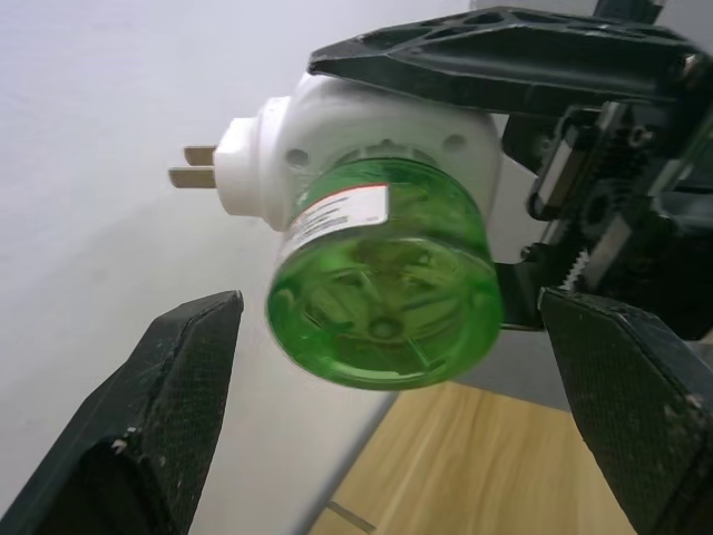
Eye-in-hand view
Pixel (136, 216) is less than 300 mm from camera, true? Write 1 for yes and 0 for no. 1
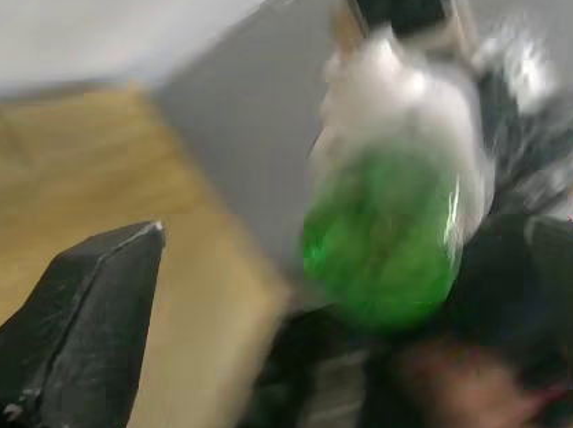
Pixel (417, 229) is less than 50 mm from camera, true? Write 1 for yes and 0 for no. 0
